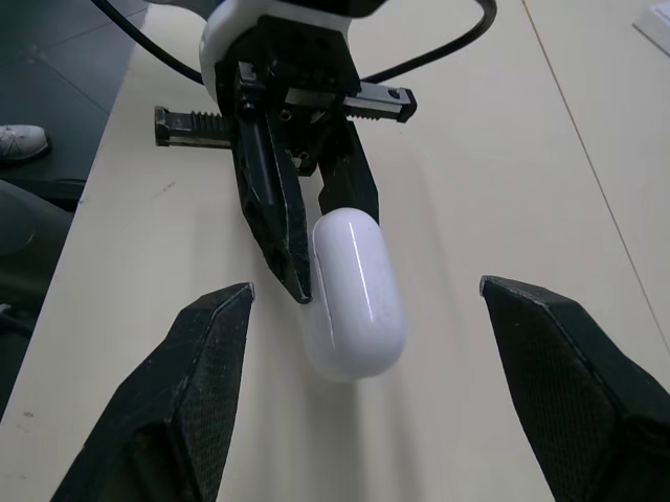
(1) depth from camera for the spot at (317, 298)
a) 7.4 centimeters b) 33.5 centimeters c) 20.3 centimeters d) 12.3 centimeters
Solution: d) 12.3 centimeters
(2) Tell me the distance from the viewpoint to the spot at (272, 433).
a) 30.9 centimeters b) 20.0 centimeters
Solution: b) 20.0 centimeters
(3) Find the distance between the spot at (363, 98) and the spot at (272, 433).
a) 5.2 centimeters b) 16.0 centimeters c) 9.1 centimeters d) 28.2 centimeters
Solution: b) 16.0 centimeters
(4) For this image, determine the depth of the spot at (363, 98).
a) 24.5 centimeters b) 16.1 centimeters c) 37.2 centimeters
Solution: b) 16.1 centimeters
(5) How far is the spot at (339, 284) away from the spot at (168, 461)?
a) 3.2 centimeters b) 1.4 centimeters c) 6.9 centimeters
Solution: c) 6.9 centimeters
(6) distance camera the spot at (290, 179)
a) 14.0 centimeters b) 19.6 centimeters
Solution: a) 14.0 centimeters
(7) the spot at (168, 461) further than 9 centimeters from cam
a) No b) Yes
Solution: a) No
